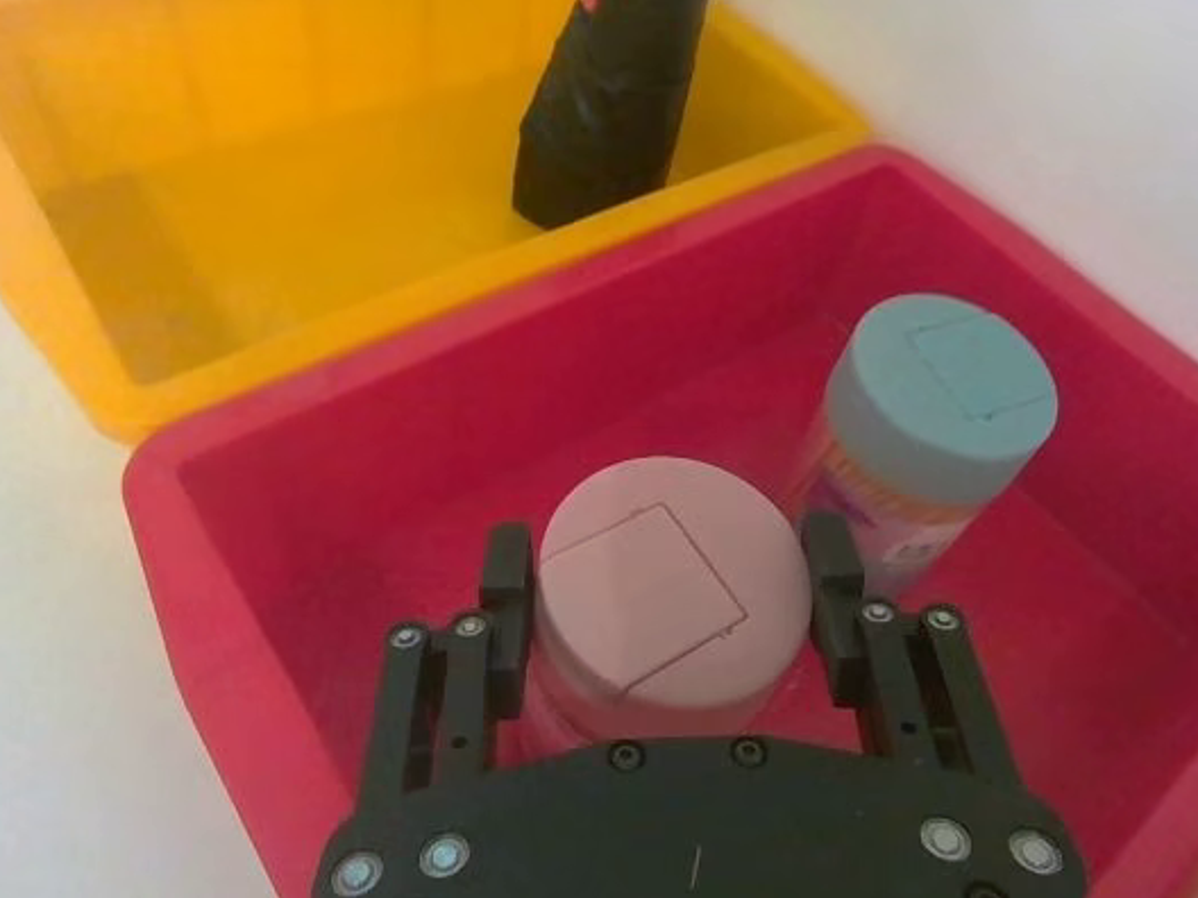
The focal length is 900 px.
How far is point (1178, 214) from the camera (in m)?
0.229
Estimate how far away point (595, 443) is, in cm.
26.9
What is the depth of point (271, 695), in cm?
15.0
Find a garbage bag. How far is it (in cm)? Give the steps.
Pixel: (606, 114)
Edge pixels: (570, 16), (698, 46)
Apparent size = sqrt((698 - 570)^2 + (46 - 16)^2) = 131 px
Physical size ≈ 4.1 cm
Depth = focal length * physical size / apparent size = 900 * 4.1 / 131 = 28.2 cm
